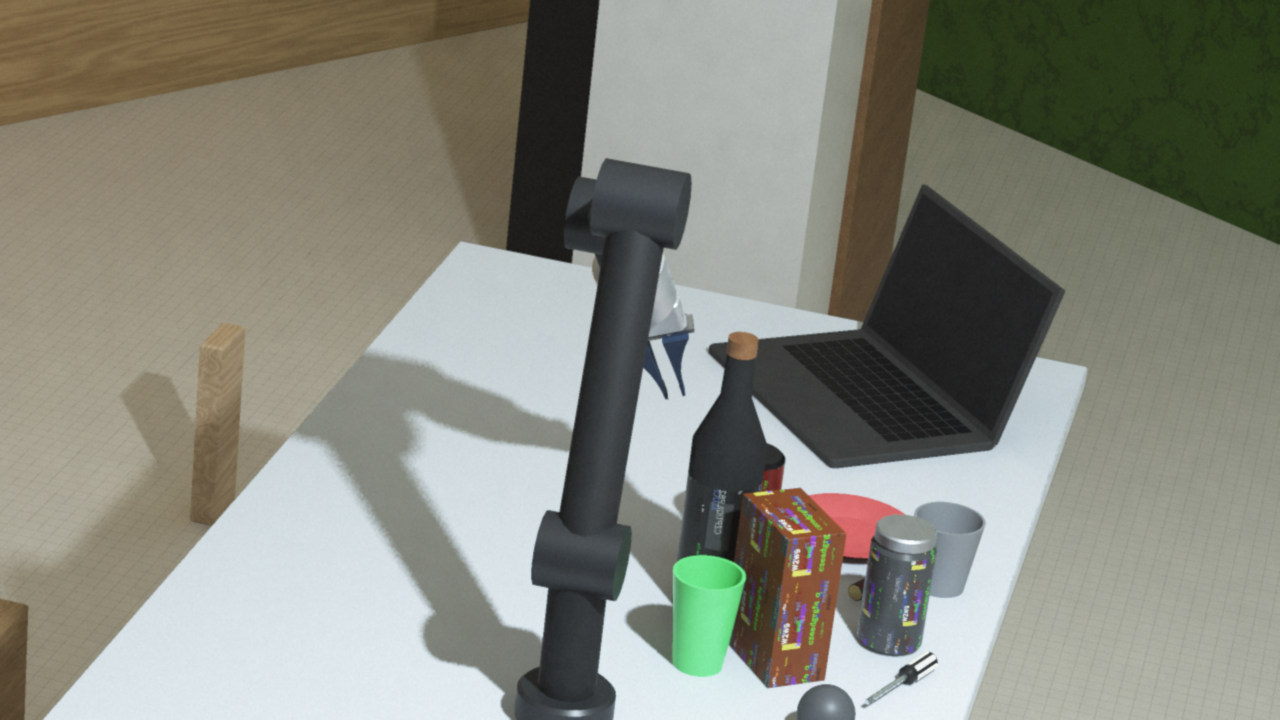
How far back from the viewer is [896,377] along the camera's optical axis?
12.983ft

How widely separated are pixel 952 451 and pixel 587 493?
831mm

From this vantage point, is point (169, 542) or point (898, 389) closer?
point (898, 389)

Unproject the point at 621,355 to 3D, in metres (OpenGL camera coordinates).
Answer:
(-0.017, 0.004, -3.063)

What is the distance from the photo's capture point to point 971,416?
3866 millimetres

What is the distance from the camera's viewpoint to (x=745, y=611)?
3.307 metres

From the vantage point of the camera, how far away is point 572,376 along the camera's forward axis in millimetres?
3894

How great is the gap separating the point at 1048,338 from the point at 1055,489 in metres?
0.656

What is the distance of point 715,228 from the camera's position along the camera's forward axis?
17.823ft

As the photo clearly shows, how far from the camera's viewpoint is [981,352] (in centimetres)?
387.1

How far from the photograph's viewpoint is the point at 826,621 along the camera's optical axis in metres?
3.272

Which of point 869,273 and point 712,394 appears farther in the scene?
point 869,273

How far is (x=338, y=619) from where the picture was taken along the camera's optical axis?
10.870 ft

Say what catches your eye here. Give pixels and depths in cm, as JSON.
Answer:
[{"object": "cup", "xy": [952, 544], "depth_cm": 345.2}]

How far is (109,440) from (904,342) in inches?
77.48

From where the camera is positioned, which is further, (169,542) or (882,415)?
(169,542)

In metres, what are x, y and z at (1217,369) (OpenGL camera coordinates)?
(1.092, -0.018, -6.312)

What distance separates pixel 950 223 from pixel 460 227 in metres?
2.689
